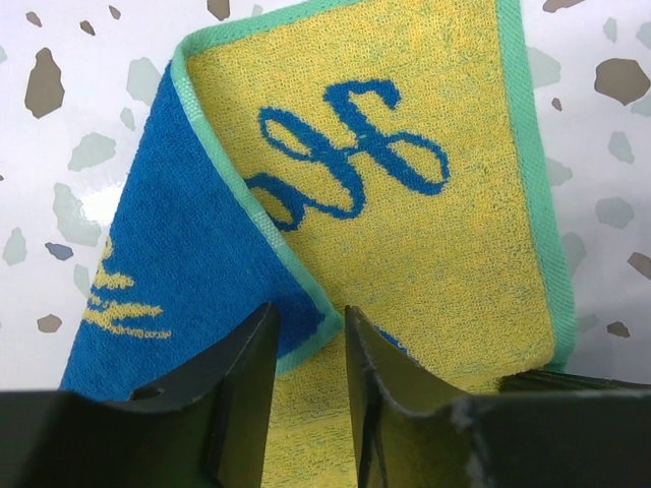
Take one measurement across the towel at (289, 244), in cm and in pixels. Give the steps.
True size: about 16.9 cm
Endpoints: (107, 244), (559, 244)
Size in pixels = 559 - 107 = 452 px
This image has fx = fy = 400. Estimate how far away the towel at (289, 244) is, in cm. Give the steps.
Depth = focal length * true size / size in pixels = 400 * 16.9 / 452 = 15.0 cm
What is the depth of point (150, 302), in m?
0.15
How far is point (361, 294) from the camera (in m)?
0.15
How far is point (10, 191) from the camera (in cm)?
15.5
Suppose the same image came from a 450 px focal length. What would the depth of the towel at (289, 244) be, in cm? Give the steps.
Depth = focal length * true size / size in pixels = 450 * 16.9 / 452 = 16.8 cm
